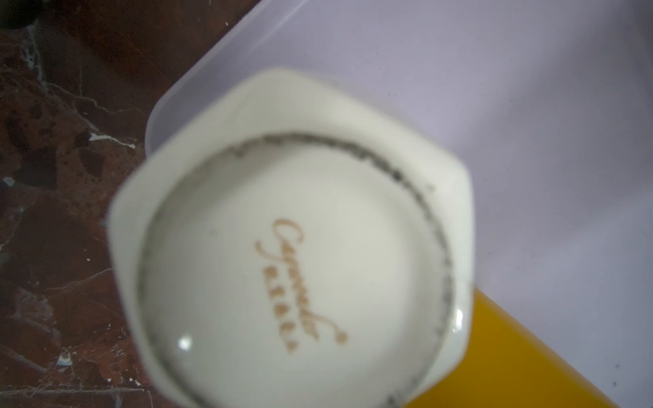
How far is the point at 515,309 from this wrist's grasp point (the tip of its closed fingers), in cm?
15.1

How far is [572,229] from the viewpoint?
150mm

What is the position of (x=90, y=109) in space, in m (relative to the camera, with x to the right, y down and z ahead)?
(-0.139, -0.052, 0.136)

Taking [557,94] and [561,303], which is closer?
[557,94]

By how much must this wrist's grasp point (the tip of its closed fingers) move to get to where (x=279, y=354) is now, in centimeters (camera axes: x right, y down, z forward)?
(-0.9, -1.9, -4.3)

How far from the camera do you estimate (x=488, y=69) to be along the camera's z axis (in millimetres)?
131

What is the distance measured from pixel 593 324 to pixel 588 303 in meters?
0.02

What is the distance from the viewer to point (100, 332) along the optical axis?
0.530 feet

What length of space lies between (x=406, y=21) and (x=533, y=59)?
7.6 cm

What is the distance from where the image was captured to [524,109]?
0.444 ft

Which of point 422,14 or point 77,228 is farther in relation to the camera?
point 77,228

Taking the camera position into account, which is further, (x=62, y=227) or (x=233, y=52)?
(x=62, y=227)

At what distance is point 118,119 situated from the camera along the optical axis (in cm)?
13.7

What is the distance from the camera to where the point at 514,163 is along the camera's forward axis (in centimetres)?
14.1

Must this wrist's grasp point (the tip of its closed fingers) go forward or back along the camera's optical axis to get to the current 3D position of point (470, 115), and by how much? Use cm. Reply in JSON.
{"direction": "forward", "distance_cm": 4.2}

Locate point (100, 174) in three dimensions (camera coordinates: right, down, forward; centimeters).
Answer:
(-14.0, -1.7, 14.2)

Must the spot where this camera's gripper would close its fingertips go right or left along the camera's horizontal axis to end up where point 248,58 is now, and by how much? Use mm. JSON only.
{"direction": "left", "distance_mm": 43}

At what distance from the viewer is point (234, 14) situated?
12.8 centimetres

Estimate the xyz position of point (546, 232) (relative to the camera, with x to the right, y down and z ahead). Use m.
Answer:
(0.145, 0.018, 0.150)

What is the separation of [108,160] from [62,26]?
2.76 inches

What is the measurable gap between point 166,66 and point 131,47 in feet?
0.07

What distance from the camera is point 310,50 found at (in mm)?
128

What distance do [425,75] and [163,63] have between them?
0.497ft

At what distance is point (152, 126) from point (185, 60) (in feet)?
0.13

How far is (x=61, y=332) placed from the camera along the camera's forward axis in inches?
6.35
